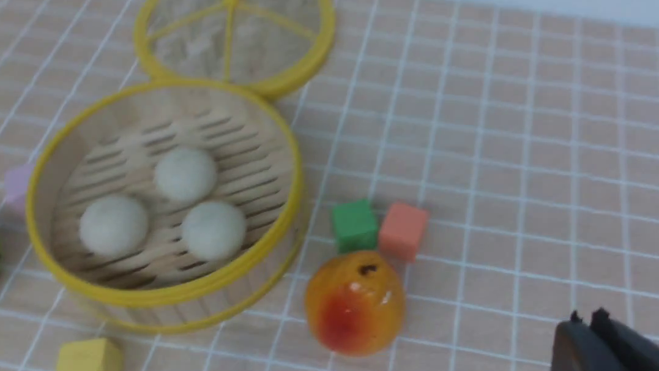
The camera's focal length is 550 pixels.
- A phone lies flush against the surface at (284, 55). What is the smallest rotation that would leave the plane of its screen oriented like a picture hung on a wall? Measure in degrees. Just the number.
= 74
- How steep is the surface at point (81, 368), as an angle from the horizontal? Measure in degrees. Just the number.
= 4
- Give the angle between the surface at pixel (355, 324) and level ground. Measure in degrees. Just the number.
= 58
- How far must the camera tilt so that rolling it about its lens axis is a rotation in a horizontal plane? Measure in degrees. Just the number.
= 36
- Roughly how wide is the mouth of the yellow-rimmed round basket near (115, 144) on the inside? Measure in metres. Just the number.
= 0.217
